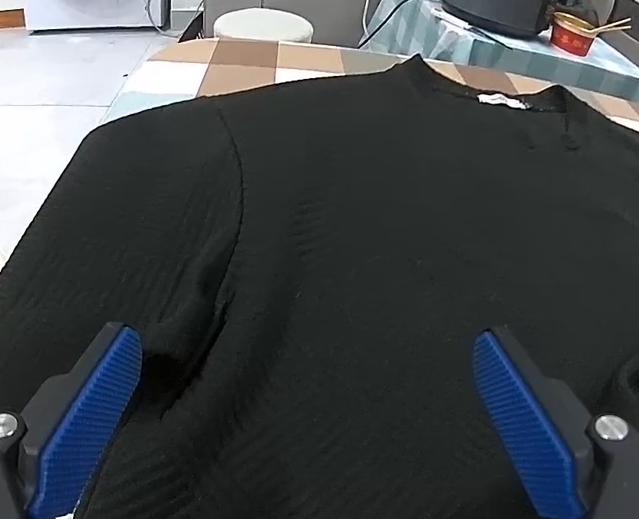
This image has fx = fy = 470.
Between the surface at (x=603, y=185) and the table at pixel (x=241, y=64), which is at greater depth? Answer in a sentence.

The table at pixel (x=241, y=64), it's more distant.

Between the black sweater at pixel (x=395, y=255) and the surface at (x=59, y=110), which is at greater depth? Answer in a sentence.

The surface at (x=59, y=110), it's more distant.

Between the surface at (x=462, y=313) and the surface at (x=246, y=61), which is at greater depth? Answer in a sentence.

The surface at (x=246, y=61), it's more distant.

